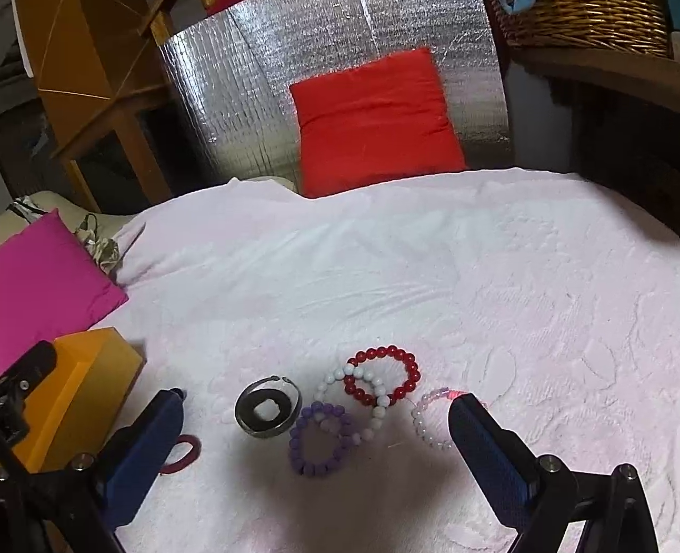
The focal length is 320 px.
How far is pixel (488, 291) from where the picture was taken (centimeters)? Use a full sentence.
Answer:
Pixel (488, 291) is at a depth of 30.8 centimeters.
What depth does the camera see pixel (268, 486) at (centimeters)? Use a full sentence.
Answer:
The z-distance from the camera to pixel (268, 486) is 20.0 centimeters.
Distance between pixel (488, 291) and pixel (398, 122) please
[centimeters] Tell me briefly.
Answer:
Straight-line distance, pixel (488, 291) to pixel (398, 122): 56.3 centimeters.
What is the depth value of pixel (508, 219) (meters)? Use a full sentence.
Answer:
Along the camera's viewing axis, pixel (508, 219) is 0.410 meters out.
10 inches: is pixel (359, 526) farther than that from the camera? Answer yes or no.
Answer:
no
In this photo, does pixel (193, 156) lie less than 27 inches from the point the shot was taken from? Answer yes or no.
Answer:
no
